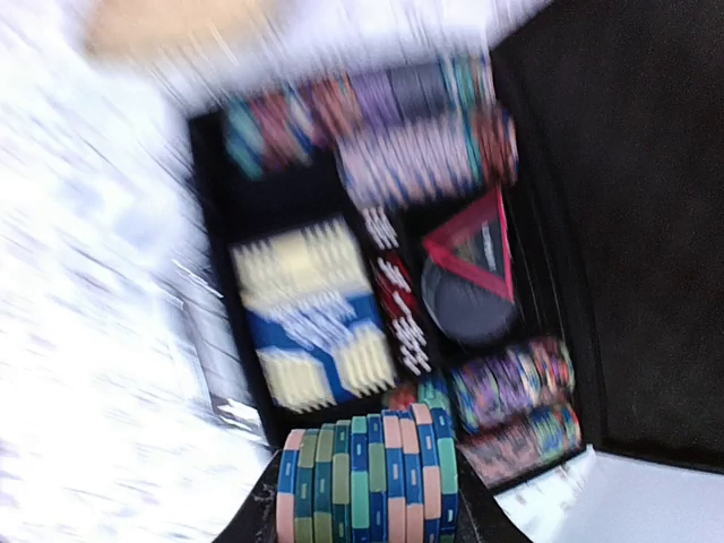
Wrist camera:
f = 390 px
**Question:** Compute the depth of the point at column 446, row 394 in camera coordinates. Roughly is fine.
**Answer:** 21 centimetres

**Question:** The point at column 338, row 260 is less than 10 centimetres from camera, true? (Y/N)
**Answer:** N

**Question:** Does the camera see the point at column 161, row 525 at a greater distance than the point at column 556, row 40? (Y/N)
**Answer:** Y

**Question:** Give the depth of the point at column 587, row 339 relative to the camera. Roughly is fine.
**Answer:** 21 centimetres

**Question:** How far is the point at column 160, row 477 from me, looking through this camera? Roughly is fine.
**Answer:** 22 centimetres

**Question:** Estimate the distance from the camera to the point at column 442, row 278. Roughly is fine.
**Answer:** 23 centimetres

